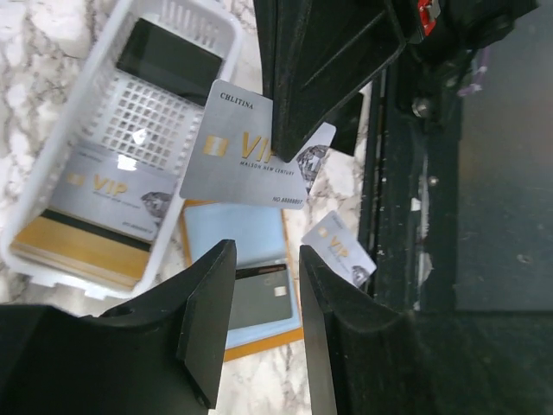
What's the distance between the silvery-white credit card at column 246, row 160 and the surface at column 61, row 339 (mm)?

130 millimeters.

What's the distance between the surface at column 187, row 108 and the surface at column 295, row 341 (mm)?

257 millimeters.

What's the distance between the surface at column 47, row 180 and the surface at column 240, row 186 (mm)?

178 millimeters.

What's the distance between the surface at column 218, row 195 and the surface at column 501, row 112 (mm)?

527 millimeters.

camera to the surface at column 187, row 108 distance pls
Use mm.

330 millimeters.

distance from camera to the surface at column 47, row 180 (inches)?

9.9 inches.

